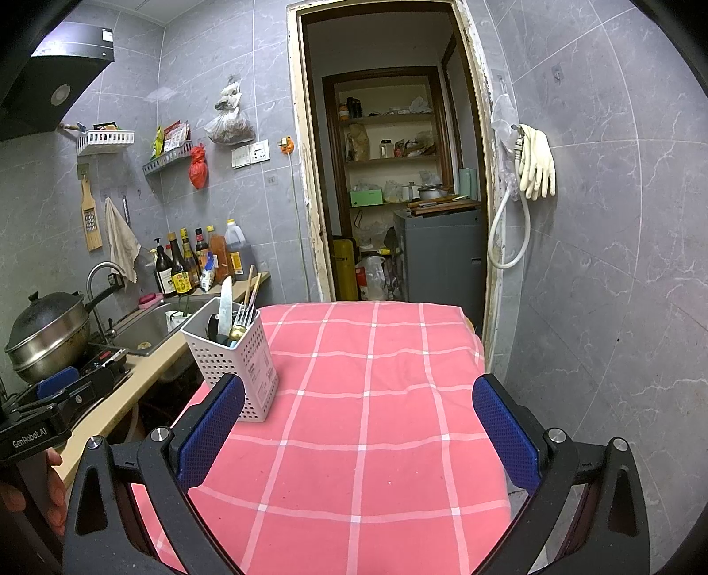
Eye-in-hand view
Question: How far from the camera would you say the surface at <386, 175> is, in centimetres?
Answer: The surface at <386, 175> is at a depth of 213.6 centimetres.

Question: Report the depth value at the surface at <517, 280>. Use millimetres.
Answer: The camera is separated from the surface at <517, 280> by 973 millimetres.

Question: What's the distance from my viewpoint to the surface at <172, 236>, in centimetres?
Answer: The range from the camera to the surface at <172, 236> is 88.9 centimetres.

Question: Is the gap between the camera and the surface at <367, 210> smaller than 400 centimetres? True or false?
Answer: true

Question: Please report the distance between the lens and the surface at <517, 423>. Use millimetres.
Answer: The surface at <517, 423> has a depth from the camera of 72 millimetres.

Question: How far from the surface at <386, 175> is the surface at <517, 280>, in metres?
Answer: A straight line from the surface at <517, 280> to the surface at <386, 175> would be 1.563 metres long.

